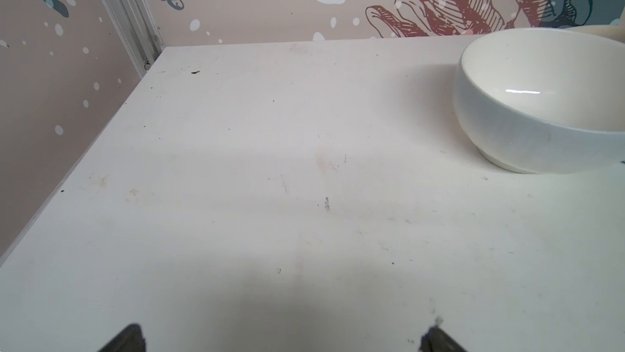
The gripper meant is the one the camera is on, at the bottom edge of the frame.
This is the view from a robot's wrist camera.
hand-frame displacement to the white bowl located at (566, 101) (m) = right 0.208, then up 0.041, then forward 0.149
